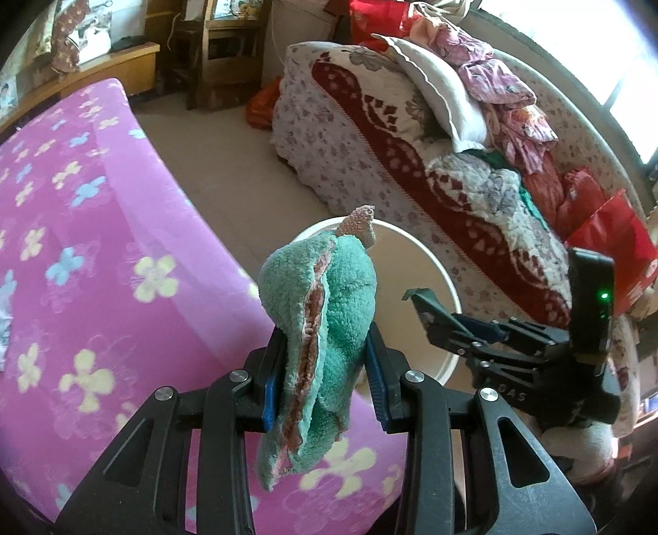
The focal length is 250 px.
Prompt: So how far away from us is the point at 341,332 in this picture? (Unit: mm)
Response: 97 mm

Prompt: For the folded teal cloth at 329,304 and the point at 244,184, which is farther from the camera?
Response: the point at 244,184

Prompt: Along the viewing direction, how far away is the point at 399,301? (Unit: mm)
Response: 450 mm

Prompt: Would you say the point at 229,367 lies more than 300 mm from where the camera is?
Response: no

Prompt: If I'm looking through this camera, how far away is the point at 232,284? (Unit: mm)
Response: 170 mm

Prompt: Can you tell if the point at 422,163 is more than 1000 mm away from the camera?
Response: no

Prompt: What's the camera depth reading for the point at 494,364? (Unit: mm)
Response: 130 mm

